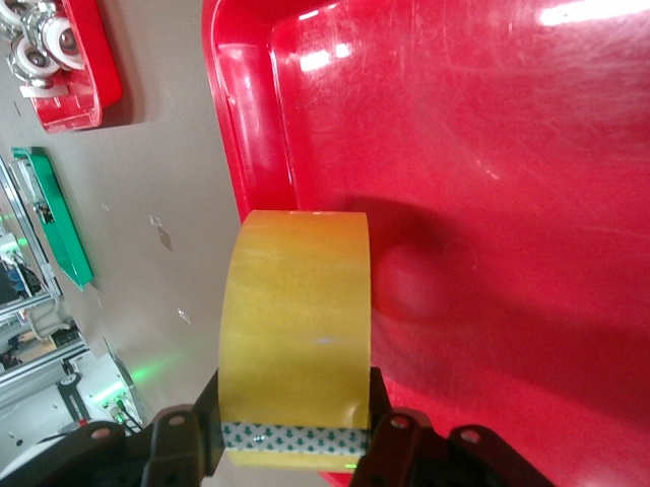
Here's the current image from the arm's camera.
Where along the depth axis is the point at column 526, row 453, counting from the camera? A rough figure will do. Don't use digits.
Eighteen centimetres.
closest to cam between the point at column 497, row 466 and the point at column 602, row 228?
The point at column 497, row 466.
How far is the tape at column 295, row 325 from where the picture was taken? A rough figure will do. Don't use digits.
Thirteen centimetres.
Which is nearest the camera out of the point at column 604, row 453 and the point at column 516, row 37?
The point at column 516, row 37.
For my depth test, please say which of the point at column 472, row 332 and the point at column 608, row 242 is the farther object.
The point at column 472, row 332.
